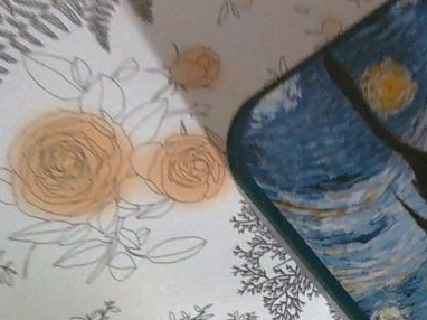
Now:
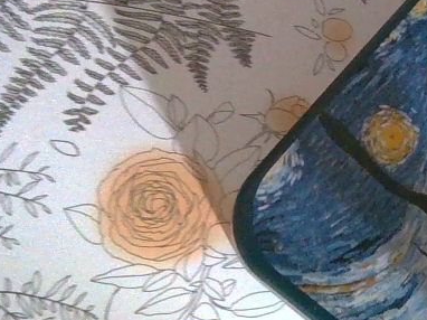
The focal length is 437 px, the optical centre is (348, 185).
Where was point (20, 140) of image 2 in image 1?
out of view
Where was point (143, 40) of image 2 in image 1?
[42, 7]
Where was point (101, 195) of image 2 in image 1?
[11, 158]
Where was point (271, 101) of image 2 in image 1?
[175, 54]
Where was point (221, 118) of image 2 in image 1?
[126, 74]
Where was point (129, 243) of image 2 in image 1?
[42, 201]
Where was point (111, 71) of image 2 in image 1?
[12, 39]
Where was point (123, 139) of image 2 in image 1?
[29, 104]
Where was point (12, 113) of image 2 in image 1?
out of view
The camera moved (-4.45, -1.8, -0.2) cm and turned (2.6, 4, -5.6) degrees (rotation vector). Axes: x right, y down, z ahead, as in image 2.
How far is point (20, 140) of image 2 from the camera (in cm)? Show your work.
In image 1: out of view, so can't triangulate
Depth by eye ≈ 14.3 cm
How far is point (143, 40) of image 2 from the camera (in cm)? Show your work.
In image 1: (42, 7)
Lens distortion: too large to triangulate
Depth by eye ≈ 16.0 cm
